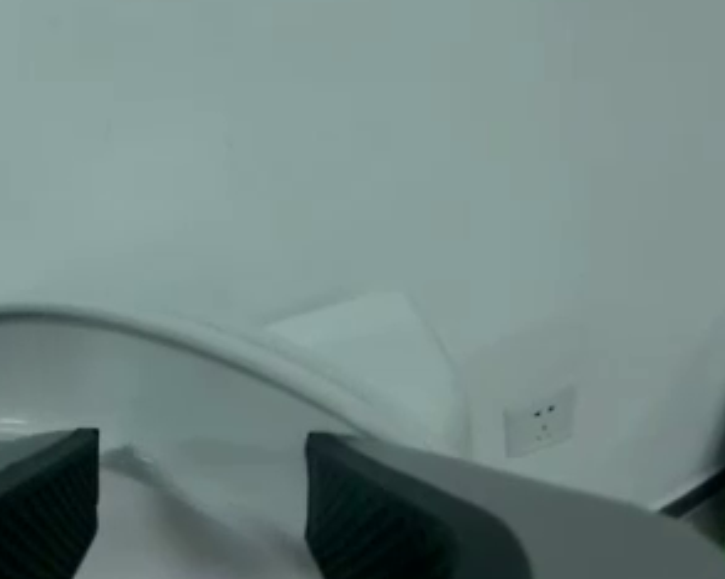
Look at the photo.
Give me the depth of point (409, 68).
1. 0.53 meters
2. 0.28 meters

2.

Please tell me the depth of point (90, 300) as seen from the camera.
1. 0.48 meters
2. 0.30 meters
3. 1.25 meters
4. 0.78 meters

2.

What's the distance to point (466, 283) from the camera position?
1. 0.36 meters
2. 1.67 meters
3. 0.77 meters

1.

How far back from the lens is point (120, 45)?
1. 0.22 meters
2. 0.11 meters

1.

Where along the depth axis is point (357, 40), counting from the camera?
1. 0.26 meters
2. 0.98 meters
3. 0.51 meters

1.

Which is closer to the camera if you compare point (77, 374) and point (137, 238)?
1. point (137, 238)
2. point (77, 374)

2.

